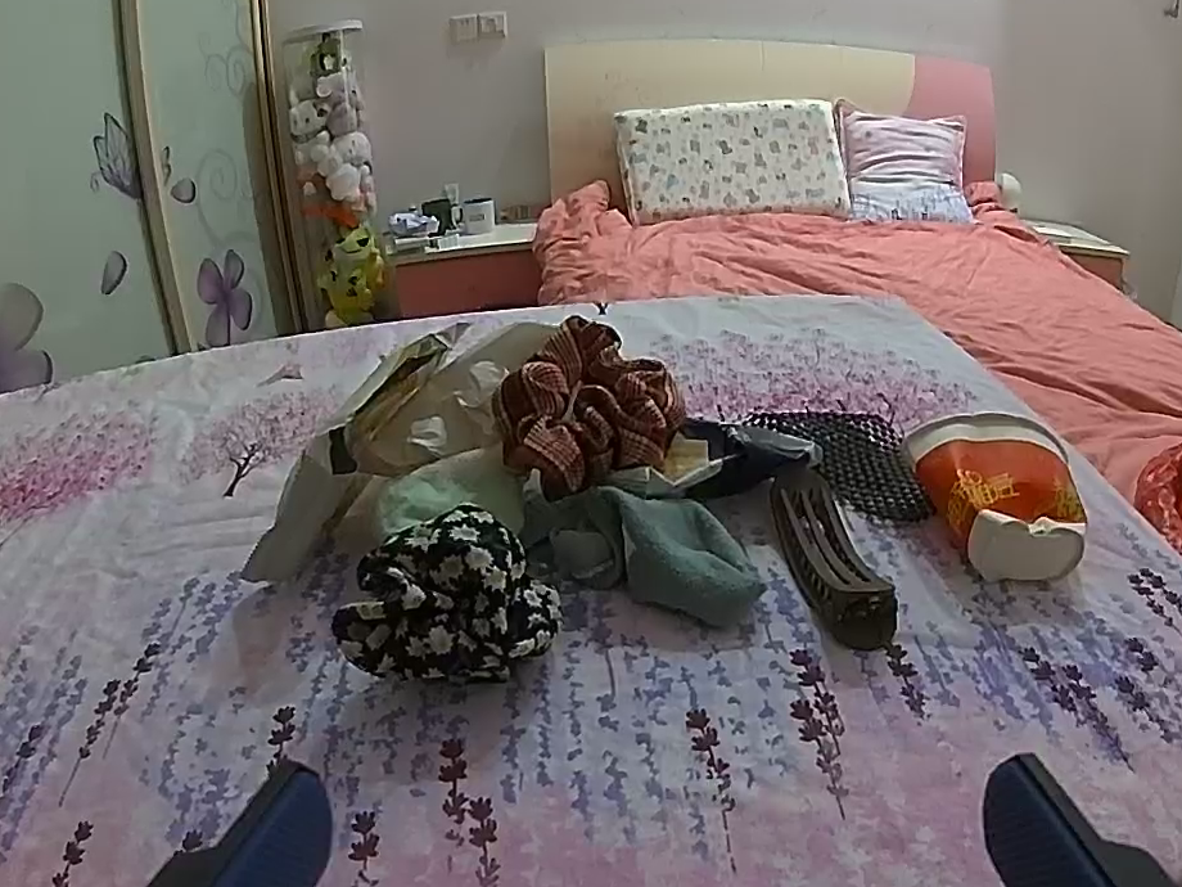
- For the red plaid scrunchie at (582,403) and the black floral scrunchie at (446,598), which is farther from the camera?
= red plaid scrunchie
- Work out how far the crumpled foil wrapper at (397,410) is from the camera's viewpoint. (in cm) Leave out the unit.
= 36.0
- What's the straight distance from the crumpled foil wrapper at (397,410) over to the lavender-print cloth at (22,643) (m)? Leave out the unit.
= 0.230
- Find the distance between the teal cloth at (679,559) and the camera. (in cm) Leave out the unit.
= 31.5
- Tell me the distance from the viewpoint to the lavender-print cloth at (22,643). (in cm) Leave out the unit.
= 29.5
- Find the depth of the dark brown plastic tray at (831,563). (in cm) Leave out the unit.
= 33.4
